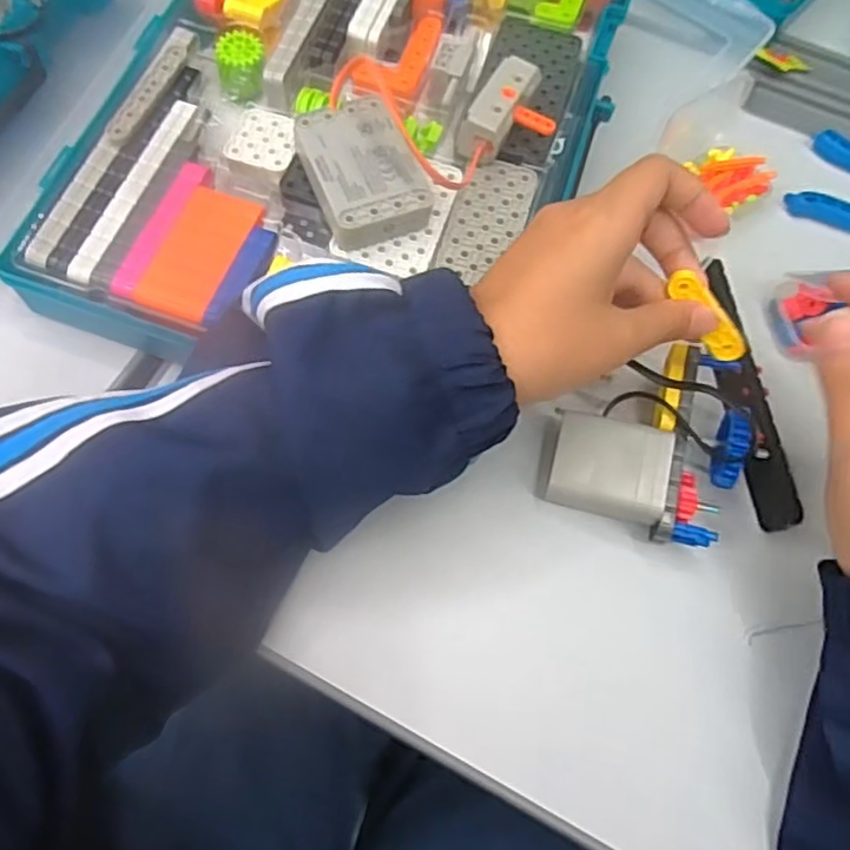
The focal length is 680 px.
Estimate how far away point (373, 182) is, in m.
0.338
